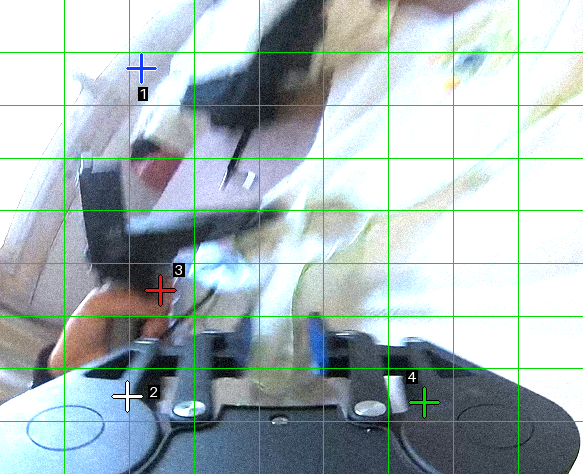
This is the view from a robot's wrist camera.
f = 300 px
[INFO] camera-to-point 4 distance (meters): 0.06
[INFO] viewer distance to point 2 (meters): 0.05
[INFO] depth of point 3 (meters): 0.26
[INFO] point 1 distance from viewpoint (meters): 0.89
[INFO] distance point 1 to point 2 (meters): 1.16
